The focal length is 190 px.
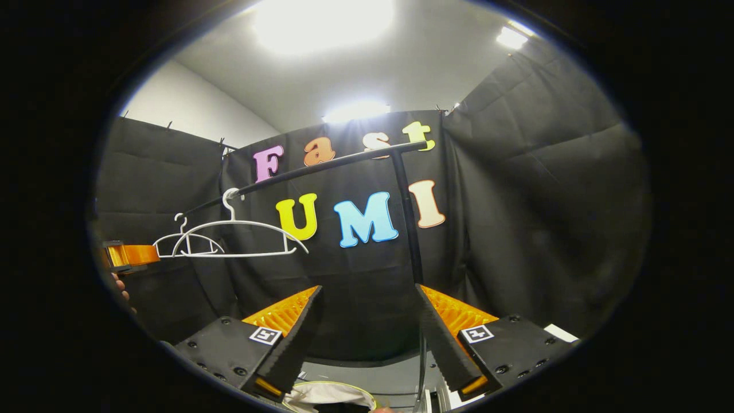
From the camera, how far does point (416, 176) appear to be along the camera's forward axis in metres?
1.023

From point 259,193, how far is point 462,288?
1.470 metres

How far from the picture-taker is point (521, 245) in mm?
574

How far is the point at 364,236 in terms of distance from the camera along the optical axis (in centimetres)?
98.9

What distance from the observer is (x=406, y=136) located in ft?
3.728

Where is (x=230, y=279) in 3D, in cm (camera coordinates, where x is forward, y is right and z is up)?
(92.7, -96.1, -53.8)

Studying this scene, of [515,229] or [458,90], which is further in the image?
[458,90]

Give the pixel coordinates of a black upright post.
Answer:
(408, 218)

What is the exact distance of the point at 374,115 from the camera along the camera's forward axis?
4.008ft

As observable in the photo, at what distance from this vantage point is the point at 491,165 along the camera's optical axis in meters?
0.740

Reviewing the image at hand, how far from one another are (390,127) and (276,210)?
101.3cm

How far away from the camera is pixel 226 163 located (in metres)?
1.145

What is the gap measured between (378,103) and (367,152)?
2886mm

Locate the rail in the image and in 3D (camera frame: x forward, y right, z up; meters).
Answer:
(321, 165), at (0.323, -0.088, 0.096)

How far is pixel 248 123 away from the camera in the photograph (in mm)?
2060

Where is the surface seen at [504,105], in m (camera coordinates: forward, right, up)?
(0.559, 0.660, 0.583)

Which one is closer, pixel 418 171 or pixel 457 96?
pixel 418 171

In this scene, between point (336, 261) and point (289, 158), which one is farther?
point (289, 158)

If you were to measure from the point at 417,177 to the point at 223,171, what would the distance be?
148.5 cm

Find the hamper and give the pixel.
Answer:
(327, 395)
